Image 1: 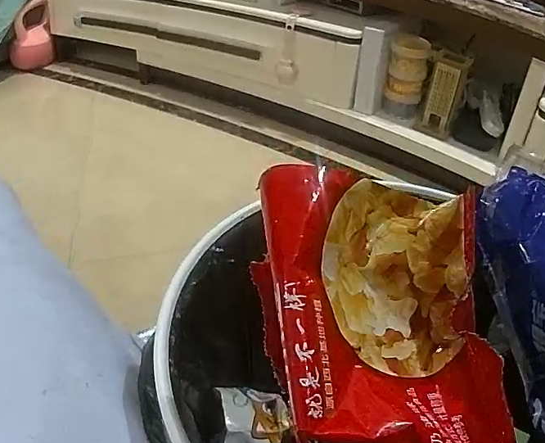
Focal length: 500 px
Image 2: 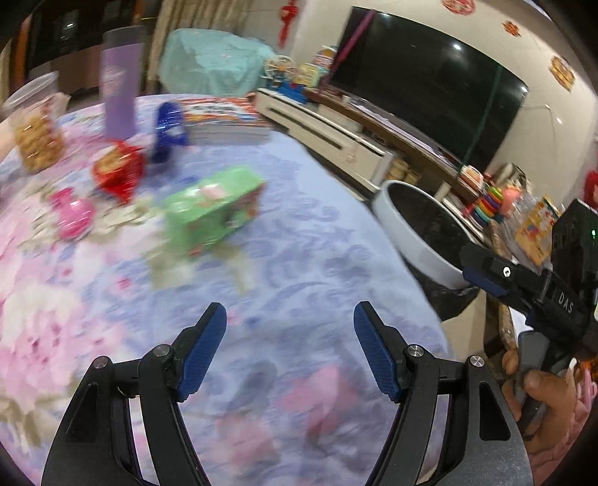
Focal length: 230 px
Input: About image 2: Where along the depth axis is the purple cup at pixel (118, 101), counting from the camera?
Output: Roughly 223 mm from the viewpoint.
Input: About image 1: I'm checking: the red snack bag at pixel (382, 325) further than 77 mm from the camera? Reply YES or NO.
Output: YES
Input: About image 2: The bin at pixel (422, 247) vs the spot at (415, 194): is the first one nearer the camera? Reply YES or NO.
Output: YES
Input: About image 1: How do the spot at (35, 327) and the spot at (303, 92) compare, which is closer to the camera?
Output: That's the spot at (35, 327).
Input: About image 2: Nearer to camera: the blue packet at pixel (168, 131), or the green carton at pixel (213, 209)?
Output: Should be the green carton.
